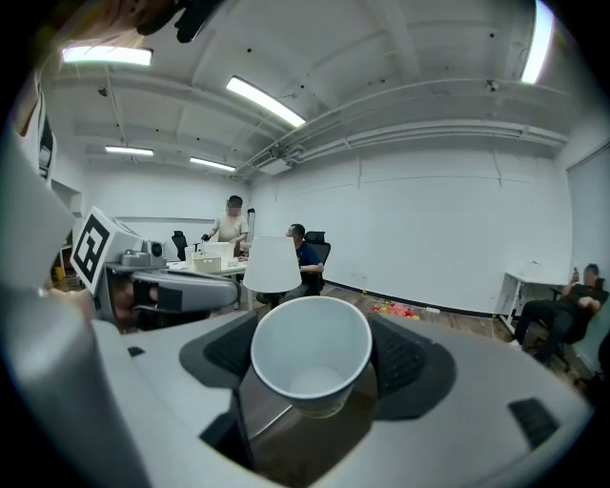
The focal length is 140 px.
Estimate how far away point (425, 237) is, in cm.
193.9
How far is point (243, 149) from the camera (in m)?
3.375
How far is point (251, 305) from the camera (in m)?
1.493
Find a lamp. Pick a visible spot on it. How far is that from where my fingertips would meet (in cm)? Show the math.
Where the fingertips would meet: pixel (302, 311), depth: about 10.7 cm
Lamp: pixel (271, 265), depth: about 44.1 cm
Ahead = object depth - fingertip depth = 44.1 - 10.7 = 33.4 cm
Right of the fingertips: about -12.1 cm
Down from the fingertips: about 1.4 cm
Straight-line distance = sqrt(ahead^2 + right^2 + down^2) = sqrt(33.4^2 + (-12.1)^2 + 1.4^2) = 35.6 cm
